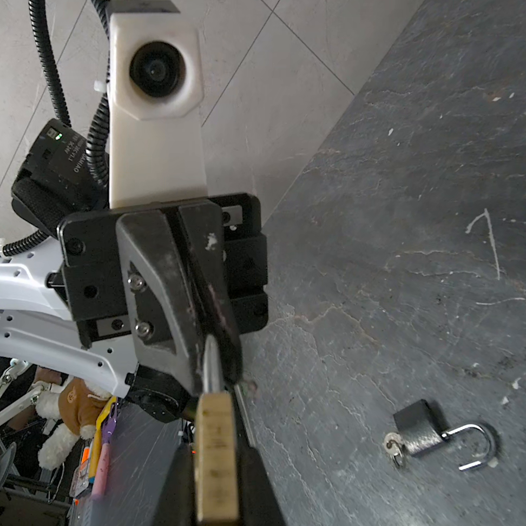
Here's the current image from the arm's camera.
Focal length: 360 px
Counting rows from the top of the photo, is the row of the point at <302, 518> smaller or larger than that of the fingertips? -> Larger.
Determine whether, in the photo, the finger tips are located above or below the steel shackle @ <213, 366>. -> Below.
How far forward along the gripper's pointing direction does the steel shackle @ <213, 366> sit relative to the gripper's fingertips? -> Approx. 17 mm.
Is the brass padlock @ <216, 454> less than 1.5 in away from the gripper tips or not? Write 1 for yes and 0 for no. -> 1
